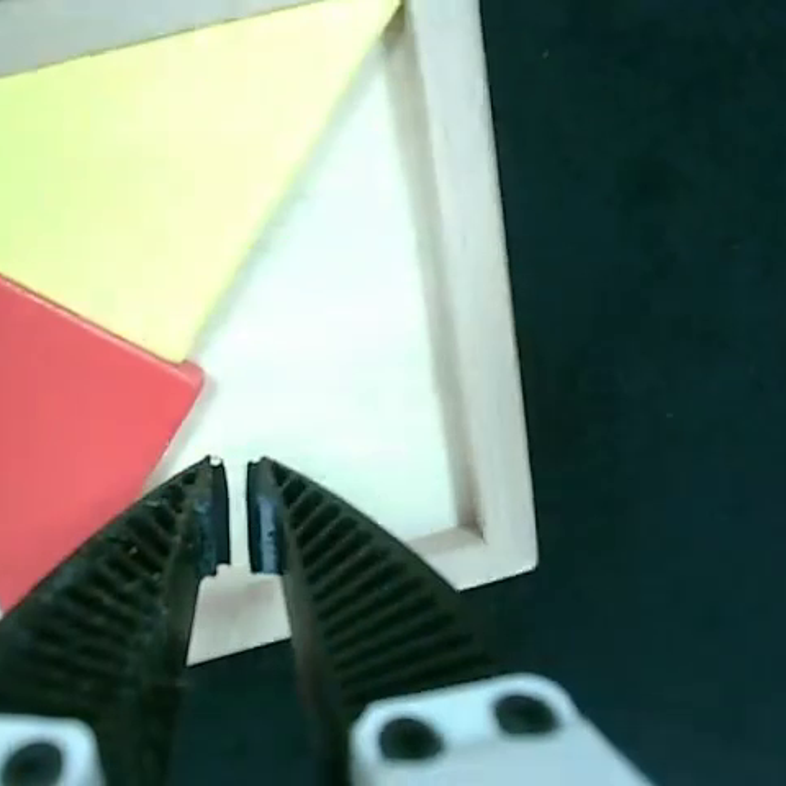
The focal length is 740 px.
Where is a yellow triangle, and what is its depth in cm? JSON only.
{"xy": [103, 179], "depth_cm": 12.0}
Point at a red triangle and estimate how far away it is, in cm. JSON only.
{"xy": [5, 428], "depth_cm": 13.3}
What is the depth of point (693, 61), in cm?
13.5
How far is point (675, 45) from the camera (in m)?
0.134
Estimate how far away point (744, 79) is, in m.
0.138
